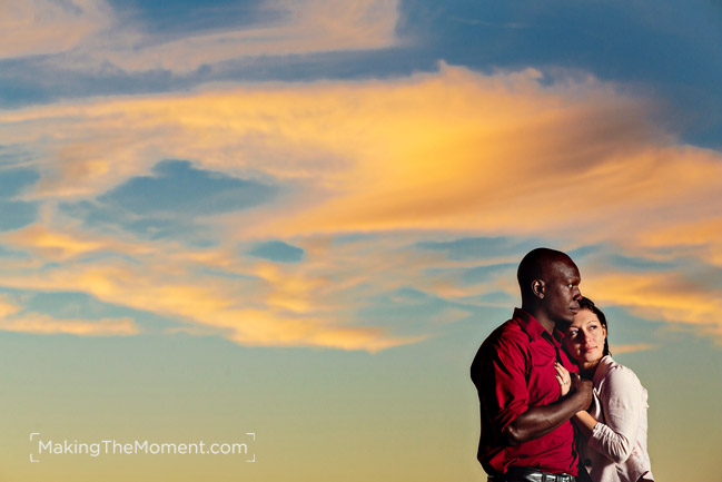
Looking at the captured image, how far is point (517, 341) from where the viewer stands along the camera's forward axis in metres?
7.15

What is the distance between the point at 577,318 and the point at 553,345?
0.88 ft

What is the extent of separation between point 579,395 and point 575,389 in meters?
0.07

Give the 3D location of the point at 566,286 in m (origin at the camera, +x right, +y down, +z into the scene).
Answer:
(1.46, 0.32, 7.35)

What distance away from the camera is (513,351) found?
23.3 feet

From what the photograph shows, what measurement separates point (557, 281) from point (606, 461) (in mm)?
1318

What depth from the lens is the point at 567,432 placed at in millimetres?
7188

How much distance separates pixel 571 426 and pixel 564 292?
3.09 feet

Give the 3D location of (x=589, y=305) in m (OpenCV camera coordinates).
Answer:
(1.64, 0.46, 7.43)

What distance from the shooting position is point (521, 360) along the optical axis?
7109 millimetres

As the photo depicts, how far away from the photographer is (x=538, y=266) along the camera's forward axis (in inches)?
290

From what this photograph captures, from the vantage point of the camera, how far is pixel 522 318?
736 centimetres

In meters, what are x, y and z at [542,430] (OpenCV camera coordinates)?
(1.22, 1.28, 6.98)

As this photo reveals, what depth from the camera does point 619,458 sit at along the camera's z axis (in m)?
7.25

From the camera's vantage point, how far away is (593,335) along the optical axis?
7.40 metres

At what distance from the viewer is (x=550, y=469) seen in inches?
278

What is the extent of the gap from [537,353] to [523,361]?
14cm

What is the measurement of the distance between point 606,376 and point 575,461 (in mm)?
637
